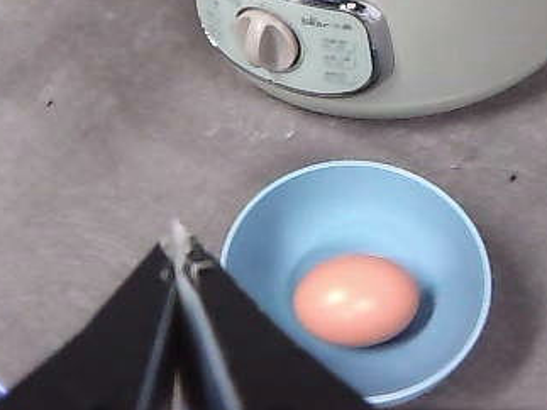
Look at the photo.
required jaw opening for the egg: 0.059 m.
